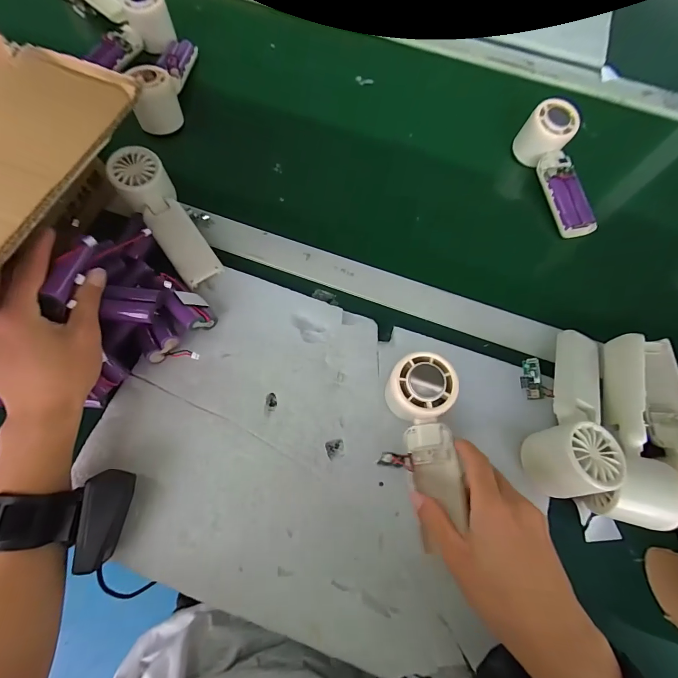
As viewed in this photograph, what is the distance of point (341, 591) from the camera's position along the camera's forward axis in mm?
290

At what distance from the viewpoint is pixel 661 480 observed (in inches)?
11.62

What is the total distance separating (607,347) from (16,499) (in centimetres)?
51.4

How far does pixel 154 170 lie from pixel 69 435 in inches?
10.69

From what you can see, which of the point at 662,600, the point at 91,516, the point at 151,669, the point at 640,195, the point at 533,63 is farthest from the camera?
the point at 640,195

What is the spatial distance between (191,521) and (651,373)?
0.467 meters

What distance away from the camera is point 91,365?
286 mm

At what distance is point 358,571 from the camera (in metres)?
0.296

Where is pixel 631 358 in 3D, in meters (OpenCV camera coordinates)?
(0.272, 0.018, 0.333)

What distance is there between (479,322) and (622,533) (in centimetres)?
23.2

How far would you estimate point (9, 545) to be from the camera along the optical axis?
0.243 meters

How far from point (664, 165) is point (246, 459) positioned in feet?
2.509

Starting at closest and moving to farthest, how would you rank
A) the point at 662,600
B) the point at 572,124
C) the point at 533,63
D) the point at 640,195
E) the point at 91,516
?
the point at 91,516 < the point at 662,600 < the point at 572,124 < the point at 533,63 < the point at 640,195

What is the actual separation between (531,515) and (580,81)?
615 mm

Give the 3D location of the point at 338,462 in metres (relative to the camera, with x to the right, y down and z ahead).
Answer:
(-0.001, 0.114, 0.329)

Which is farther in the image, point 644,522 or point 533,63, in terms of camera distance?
point 533,63

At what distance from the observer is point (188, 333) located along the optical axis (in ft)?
1.157

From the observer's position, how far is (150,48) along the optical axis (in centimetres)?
51.0

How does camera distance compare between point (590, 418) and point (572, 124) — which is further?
point (572, 124)

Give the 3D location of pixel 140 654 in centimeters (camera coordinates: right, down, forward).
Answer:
(-21.1, 33.4, 37.8)

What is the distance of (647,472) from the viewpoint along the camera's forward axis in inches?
11.97

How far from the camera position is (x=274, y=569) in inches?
11.58

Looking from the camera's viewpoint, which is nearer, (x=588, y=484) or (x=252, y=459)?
(x=588, y=484)
